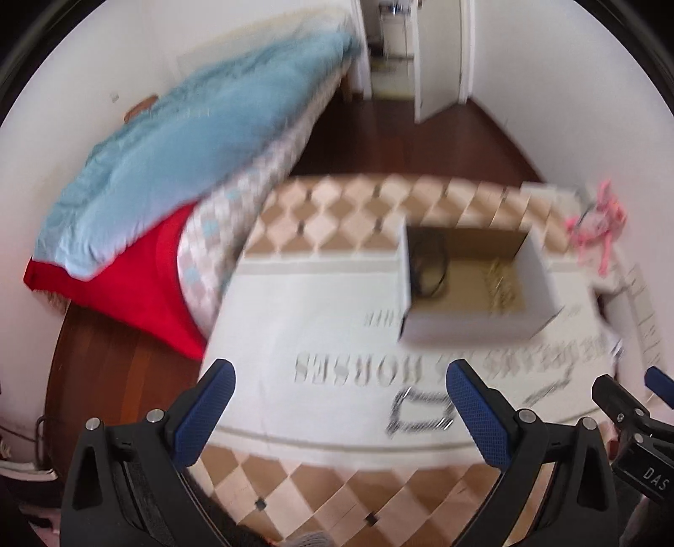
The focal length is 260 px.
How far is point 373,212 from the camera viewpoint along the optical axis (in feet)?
1.298

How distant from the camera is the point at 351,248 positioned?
36.2cm

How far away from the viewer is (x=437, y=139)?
132.0cm

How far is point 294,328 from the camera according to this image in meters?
0.309

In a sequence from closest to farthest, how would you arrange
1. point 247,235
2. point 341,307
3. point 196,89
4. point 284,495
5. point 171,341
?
point 284,495 → point 341,307 → point 247,235 → point 171,341 → point 196,89

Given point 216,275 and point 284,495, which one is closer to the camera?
point 284,495

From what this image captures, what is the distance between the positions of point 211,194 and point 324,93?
32.11 inches

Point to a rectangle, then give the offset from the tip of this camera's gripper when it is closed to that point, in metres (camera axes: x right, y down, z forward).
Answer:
(421,410), offset (0.087, 0.096, 0.108)

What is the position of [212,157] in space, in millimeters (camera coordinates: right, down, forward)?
(-238, -242, 399)

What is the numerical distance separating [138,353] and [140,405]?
0.219 m

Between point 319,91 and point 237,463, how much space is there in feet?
3.899

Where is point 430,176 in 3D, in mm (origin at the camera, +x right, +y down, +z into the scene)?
(445, -534, 1128)

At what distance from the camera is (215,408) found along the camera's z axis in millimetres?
84

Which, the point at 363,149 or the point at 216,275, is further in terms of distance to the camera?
the point at 363,149

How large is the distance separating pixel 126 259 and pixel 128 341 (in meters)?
0.744

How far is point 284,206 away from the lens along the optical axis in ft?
1.423

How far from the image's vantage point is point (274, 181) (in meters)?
0.534

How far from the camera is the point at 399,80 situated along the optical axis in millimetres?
2156
